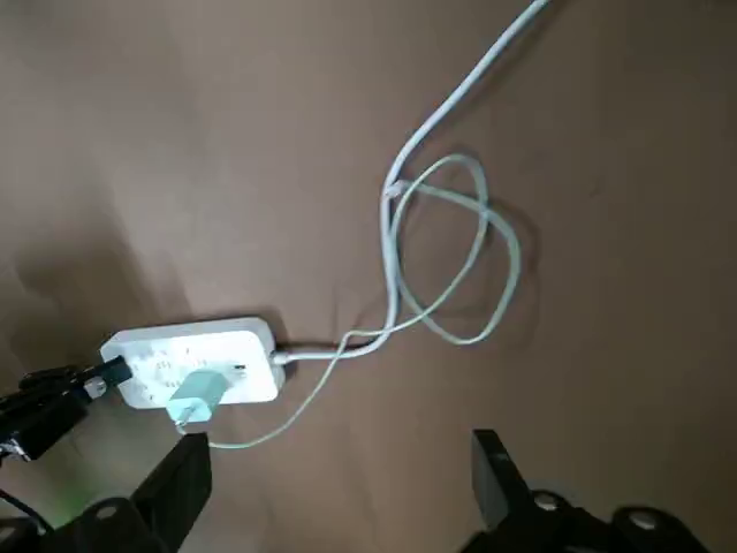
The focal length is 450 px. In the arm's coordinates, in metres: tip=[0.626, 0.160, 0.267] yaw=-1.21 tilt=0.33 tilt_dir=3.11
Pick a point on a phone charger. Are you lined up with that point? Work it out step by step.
Phone charger: at (198, 394)
Spot straight below the gripper: (398, 220)
Error right in the picture ≈ -0.184 m
Error up in the picture ≈ -0.160 m
Picture right, in the arm's axes = (cos(yaw), sin(yaw)) = (cos(-1.21), sin(-1.21)) = (0.353, -0.936)
Picture up, in the arm's axes = (-sin(yaw), cos(yaw)) = (0.936, 0.353)
Move = error right × picture right + error up × picture up = -0.184 × (0.353, -0.936) + (-0.160) × (0.936, 0.353) = (-0.215, 0.116) m
Goal = tip + move = (0.626, 0.160) + (-0.215, 0.116) = (0.411, 0.276) m
Length of the move = √((-0.215)² + 0.116²) = 0.244 m
Lined up (within 0.02 m)? 0.244 ≥ 0.02, so no
